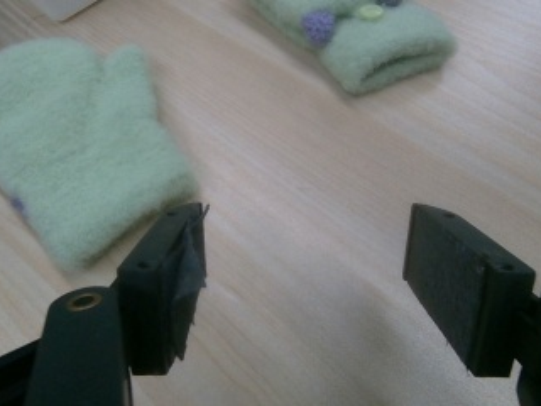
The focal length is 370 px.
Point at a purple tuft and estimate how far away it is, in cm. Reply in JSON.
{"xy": [318, 21], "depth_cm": 16.6}
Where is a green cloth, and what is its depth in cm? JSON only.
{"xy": [51, 119], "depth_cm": 15.7}
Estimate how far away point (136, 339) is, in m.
0.07
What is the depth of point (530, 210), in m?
0.14
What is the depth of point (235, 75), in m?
0.18
